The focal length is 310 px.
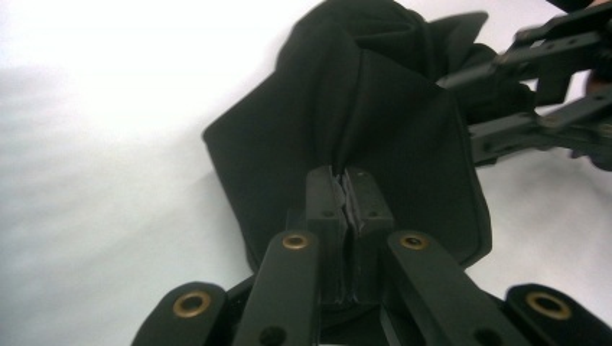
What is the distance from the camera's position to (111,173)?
170 mm

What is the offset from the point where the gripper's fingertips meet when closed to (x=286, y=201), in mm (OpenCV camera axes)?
(-18, 4, 14)

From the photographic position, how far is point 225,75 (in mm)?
231

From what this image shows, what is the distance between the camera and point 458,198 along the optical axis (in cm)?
13.7

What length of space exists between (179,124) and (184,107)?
0.01 meters

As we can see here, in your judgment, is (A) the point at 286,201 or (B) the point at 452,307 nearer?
(B) the point at 452,307

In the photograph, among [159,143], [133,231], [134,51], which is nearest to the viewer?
[133,231]

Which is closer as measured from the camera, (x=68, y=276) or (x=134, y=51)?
(x=68, y=276)

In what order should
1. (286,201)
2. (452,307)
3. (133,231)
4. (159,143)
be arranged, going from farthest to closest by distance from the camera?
(159,143) → (133,231) → (286,201) → (452,307)

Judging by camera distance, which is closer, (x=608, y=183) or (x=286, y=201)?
(x=286, y=201)

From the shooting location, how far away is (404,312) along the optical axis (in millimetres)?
64

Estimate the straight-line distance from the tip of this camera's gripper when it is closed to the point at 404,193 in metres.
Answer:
0.04

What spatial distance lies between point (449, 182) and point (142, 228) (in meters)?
0.15

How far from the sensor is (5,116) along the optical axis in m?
0.18

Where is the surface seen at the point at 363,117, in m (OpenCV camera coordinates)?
(0.023, -0.023, 0.129)

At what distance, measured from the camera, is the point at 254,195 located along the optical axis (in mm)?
130

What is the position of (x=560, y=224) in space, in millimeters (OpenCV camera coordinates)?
(177, 35, 216)

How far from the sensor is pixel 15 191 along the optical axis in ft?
0.51

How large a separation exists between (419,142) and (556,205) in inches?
6.36

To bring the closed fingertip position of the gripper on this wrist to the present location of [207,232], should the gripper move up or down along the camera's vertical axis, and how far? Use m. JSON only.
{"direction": "down", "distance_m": 0.023}

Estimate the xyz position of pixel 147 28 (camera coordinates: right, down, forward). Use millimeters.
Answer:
(-124, -114, 243)

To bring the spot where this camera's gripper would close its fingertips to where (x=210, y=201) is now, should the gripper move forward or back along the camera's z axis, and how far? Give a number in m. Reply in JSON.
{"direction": "forward", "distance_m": 0.059}

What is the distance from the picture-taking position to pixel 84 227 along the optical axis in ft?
0.50

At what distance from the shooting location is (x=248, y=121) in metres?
0.14

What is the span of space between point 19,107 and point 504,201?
1.025 feet

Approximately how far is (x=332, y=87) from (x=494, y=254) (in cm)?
14.6

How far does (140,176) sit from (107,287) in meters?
0.06
